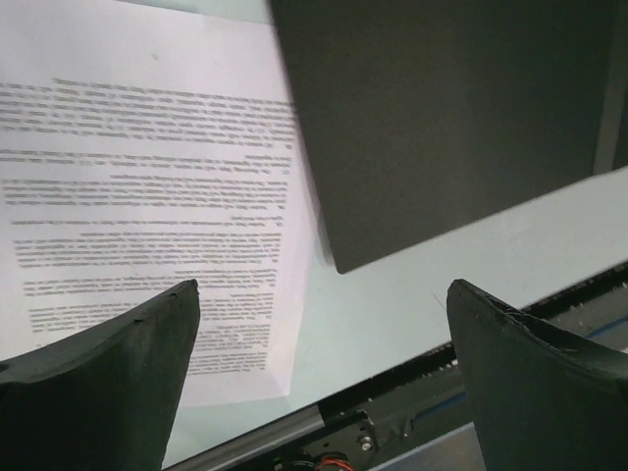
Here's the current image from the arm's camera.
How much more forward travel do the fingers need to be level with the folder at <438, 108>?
Still 165 mm.
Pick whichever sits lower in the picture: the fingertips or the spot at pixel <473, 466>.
In the picture, the spot at pixel <473, 466> appears lower than the fingertips.
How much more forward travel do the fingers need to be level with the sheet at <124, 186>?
Still 103 mm.
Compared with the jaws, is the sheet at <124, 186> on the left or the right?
Looks like left.
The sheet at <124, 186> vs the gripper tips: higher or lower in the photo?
In the photo, the sheet at <124, 186> appears higher than the gripper tips.
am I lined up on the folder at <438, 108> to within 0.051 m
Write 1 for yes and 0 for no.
0
